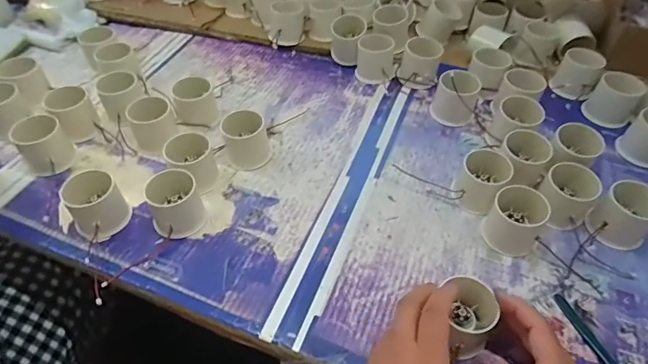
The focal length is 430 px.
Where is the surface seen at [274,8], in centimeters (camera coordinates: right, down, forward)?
(-7.5, -26.4, 65.3)

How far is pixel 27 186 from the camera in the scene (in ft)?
1.631

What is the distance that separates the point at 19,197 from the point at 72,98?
0.132 m

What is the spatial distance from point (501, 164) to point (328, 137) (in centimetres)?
20.7

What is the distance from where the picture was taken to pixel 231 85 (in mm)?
622

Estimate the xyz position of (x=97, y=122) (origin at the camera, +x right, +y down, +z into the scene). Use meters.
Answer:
(-0.291, -0.077, 0.551)

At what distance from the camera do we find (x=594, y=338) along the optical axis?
37.9cm

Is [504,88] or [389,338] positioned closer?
[389,338]

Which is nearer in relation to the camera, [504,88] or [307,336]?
[307,336]

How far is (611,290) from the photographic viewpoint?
41.3 centimetres

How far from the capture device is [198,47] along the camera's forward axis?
2.255 feet

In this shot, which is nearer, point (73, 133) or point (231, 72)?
point (73, 133)

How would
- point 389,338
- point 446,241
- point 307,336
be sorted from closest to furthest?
1. point 389,338
2. point 307,336
3. point 446,241

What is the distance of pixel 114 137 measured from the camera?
54.1 centimetres

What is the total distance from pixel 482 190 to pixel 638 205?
0.508ft

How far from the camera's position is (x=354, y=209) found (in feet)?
1.560

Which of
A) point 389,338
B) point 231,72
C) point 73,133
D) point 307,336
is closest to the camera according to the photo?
point 389,338

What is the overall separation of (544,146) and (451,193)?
11.7 cm

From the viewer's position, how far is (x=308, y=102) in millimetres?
588

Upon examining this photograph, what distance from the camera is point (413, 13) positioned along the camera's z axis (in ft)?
2.288

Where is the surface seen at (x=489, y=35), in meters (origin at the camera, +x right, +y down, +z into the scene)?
(0.237, -0.210, 0.613)

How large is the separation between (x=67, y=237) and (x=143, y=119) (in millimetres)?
158

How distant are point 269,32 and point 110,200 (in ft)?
1.229
